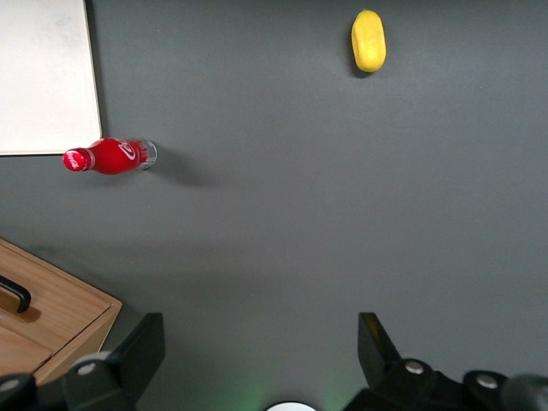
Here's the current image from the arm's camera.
the coke bottle est. width: 52 millimetres
closest to lens, the cream-white tray or the coke bottle: The coke bottle
d(the coke bottle at pixel (110, 156), the cream-white tray at pixel (43, 77)): 242 millimetres
